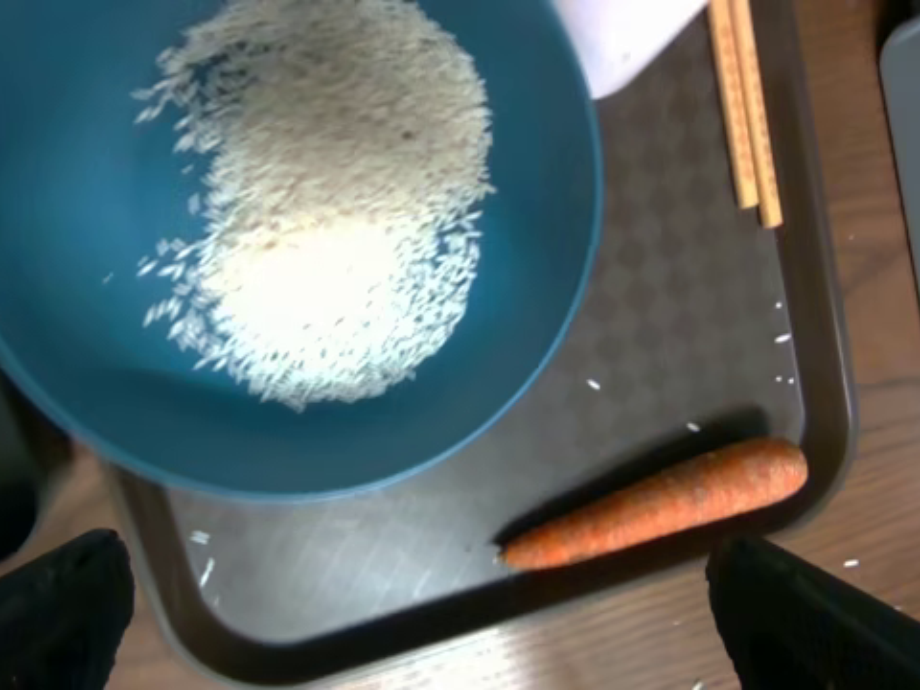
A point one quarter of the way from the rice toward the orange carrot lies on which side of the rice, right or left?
Right
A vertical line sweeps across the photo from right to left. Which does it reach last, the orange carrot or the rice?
The rice
